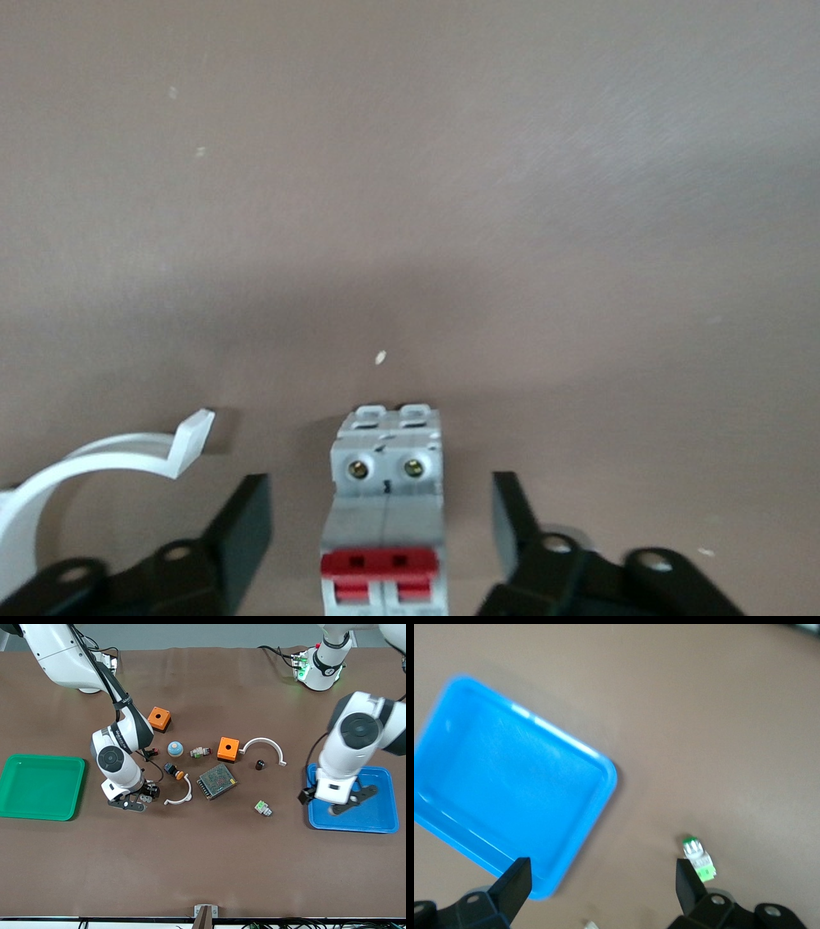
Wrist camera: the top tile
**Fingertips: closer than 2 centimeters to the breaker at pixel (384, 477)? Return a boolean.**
true

